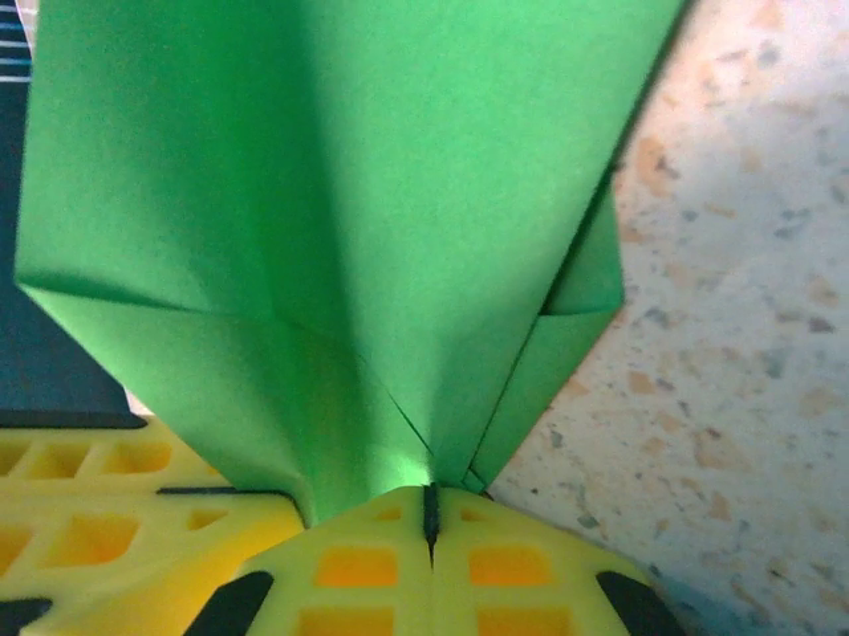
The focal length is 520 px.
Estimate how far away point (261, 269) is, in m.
0.07
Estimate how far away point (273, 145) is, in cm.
6.6
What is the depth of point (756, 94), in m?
0.04
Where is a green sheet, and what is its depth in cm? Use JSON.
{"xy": [308, 221], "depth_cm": 7.2}
